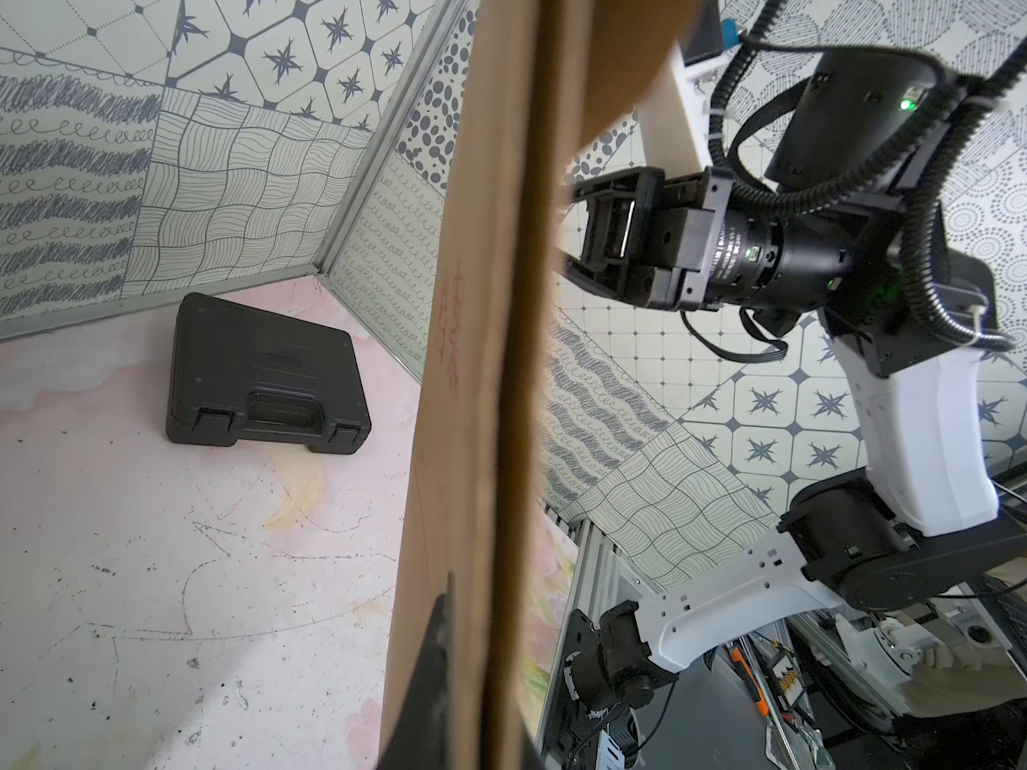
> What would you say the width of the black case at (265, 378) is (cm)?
About 22.7 centimetres across.
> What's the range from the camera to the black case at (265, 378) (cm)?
Maybe 53.3 centimetres.
